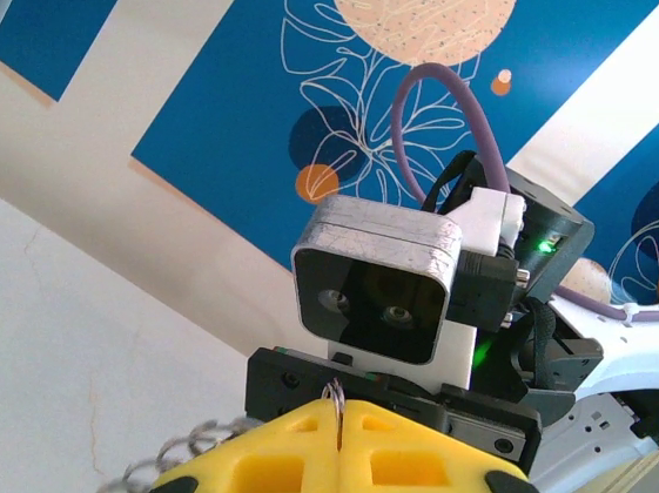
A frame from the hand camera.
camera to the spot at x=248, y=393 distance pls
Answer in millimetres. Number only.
164

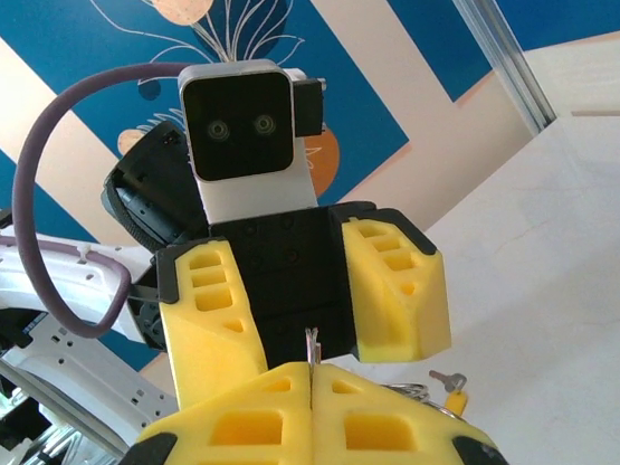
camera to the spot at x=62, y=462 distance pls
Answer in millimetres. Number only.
1150

